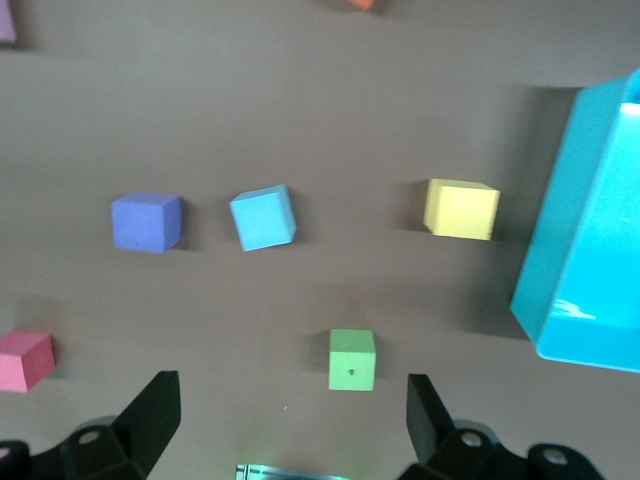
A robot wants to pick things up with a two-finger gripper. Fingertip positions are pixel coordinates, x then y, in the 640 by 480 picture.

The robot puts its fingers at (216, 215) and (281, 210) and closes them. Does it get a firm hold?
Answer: No

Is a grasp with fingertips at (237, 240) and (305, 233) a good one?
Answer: Yes

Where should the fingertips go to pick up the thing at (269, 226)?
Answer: [[233, 225], [299, 209]]

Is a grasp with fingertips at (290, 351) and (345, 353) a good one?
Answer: No

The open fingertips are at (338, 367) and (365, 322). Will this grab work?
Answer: No

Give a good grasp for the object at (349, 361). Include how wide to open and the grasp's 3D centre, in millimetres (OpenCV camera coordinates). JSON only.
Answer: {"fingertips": [[323, 357], [379, 358]], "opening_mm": 79, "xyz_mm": [41, 166, 548]}

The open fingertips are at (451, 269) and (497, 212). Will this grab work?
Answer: No

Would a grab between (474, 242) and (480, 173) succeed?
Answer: Yes

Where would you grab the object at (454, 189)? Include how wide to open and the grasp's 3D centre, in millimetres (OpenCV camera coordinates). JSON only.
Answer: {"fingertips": [[451, 240], [466, 172]], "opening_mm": 86, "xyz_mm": [167, -42, 474]}

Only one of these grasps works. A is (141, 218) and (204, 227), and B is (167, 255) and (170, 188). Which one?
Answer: B

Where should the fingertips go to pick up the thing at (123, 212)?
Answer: [[153, 187], [162, 255]]

